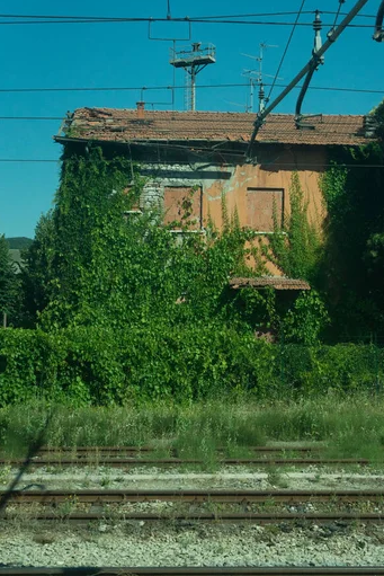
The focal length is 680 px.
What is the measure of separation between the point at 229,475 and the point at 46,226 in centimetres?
2125

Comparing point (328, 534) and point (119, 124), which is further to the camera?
point (119, 124)

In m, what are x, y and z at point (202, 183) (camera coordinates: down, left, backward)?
(-3.33, -0.32, -21.68)

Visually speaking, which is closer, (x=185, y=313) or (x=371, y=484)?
(x=371, y=484)

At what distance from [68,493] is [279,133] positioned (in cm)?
1553

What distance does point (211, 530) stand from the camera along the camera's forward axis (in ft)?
28.4

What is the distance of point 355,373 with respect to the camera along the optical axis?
58.3ft

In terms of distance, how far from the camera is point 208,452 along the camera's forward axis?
12.1 m

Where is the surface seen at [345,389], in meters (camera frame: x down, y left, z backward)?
(2.62, -3.96, -17.71)

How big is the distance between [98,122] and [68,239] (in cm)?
419

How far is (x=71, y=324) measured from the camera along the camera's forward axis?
19975 mm

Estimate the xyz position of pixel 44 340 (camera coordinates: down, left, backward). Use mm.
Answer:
(1265, 3530, -16400)

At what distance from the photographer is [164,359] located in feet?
55.6

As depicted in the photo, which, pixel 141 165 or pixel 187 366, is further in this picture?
pixel 141 165

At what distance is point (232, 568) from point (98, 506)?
293 centimetres

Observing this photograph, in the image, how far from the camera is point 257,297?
67.4 feet

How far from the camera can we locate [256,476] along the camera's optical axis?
11154 mm

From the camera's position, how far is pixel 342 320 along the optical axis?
71.8 feet

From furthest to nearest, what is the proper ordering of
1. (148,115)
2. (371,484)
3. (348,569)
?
(148,115), (371,484), (348,569)

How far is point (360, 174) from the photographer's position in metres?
21.9

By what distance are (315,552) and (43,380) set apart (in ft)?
32.5

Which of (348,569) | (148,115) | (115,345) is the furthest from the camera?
(148,115)

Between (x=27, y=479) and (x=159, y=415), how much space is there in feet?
14.5
